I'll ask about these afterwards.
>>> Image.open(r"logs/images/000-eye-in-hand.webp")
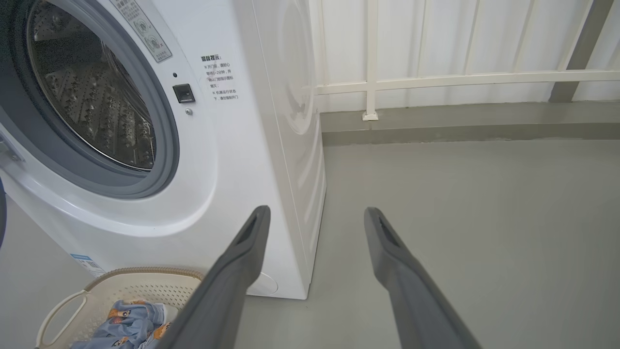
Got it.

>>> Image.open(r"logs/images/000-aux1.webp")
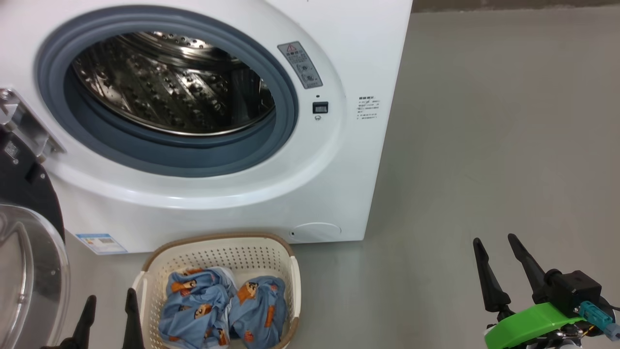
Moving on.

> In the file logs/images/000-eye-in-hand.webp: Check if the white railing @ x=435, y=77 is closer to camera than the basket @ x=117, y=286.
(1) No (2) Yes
1
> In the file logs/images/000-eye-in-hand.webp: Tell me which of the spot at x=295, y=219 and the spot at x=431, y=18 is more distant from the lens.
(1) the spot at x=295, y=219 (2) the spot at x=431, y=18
2
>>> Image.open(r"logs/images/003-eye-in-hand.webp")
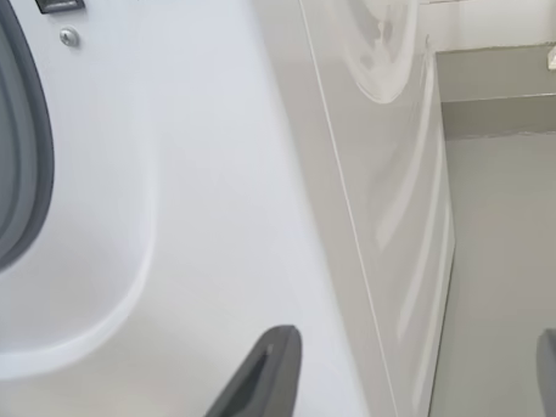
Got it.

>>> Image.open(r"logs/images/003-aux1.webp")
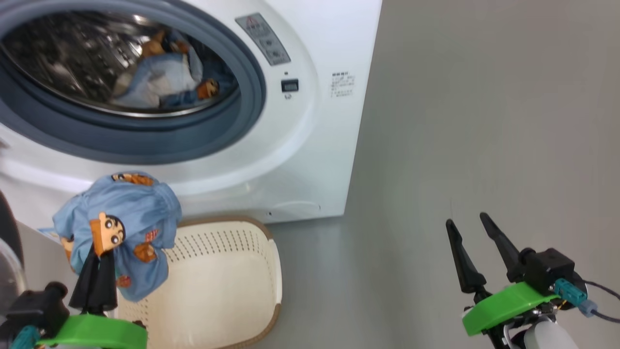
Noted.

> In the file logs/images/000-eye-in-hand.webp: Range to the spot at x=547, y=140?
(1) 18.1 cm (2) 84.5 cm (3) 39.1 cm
2
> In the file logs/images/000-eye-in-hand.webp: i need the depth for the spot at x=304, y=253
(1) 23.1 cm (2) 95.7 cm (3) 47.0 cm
3
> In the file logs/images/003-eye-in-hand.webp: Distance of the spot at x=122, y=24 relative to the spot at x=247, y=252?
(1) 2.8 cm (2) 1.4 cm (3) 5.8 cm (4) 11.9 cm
4
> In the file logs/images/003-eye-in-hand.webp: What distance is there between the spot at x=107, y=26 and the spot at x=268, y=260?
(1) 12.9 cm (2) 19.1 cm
1
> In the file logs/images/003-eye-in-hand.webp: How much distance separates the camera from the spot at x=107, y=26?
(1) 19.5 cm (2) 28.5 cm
2
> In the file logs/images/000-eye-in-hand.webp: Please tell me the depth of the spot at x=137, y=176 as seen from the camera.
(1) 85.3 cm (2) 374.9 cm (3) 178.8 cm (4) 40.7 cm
4
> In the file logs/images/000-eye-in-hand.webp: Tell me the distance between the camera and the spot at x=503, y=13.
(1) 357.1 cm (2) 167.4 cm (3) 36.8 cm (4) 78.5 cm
4
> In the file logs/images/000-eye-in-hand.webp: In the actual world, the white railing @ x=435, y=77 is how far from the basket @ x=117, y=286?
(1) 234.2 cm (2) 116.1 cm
2
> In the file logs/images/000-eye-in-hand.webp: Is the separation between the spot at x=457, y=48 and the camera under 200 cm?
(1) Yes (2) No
1
